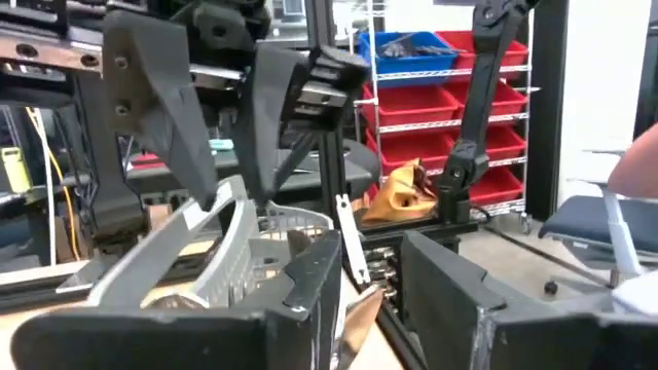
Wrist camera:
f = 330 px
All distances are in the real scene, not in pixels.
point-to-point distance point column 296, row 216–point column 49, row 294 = 0.43 m.
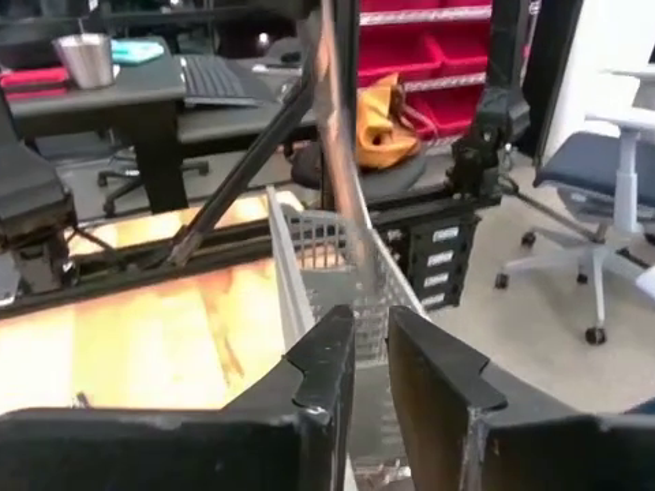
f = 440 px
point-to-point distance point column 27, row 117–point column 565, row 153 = 1.58 m.
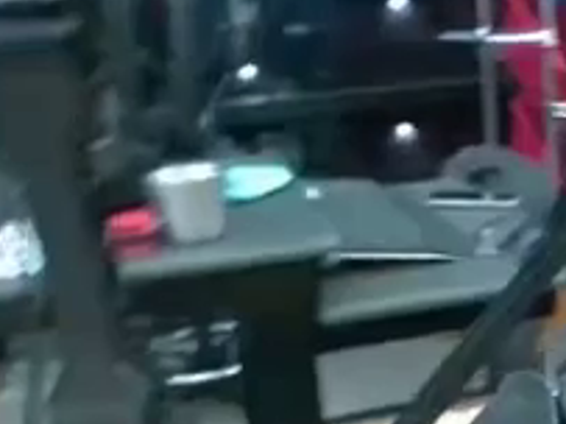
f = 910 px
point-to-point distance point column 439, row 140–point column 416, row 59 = 0.33 m.
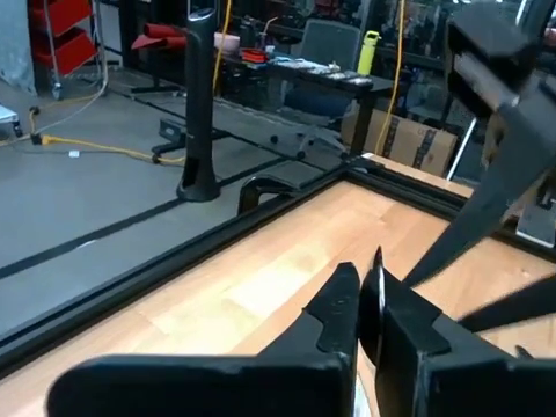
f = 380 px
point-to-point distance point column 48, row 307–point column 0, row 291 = 0.21 m.
